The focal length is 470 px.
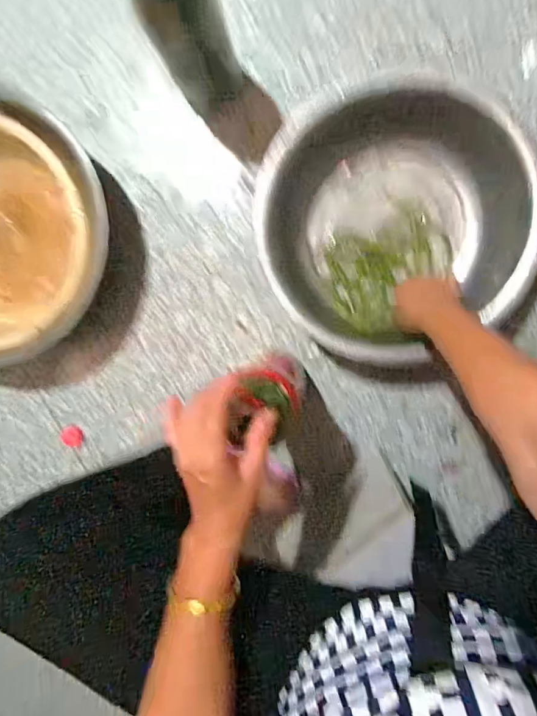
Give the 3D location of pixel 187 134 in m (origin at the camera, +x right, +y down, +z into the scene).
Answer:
(-0.122, -0.337, 0.721)

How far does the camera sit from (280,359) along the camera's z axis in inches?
29.06

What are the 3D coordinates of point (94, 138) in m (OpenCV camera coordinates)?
(-0.257, -0.324, 0.705)

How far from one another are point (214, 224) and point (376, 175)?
24.9 centimetres

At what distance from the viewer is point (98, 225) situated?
2.120ft

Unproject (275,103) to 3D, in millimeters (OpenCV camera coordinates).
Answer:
(11, -369, 695)

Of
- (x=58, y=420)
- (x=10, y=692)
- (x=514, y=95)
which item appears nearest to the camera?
(x=514, y=95)

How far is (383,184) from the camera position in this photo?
0.692 metres

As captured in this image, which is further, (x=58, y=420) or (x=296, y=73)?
(x=58, y=420)

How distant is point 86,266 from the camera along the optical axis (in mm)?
650

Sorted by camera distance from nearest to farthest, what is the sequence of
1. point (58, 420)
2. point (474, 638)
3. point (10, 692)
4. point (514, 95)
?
point (474, 638) < point (514, 95) < point (58, 420) < point (10, 692)

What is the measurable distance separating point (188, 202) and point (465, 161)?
1.313 ft

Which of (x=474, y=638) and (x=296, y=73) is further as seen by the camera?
(x=296, y=73)

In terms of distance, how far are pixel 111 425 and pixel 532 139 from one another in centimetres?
76.0

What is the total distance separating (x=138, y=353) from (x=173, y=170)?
285 mm

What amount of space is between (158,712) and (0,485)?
60.2 centimetres

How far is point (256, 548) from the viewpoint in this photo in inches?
26.69

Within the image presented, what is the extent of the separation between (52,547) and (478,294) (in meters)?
0.572

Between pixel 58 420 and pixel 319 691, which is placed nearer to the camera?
pixel 319 691

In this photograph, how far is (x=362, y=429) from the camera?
0.729 meters

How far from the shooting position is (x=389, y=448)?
73.4cm

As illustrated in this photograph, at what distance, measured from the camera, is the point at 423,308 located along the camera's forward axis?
486 millimetres

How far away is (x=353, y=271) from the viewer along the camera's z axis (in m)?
0.706
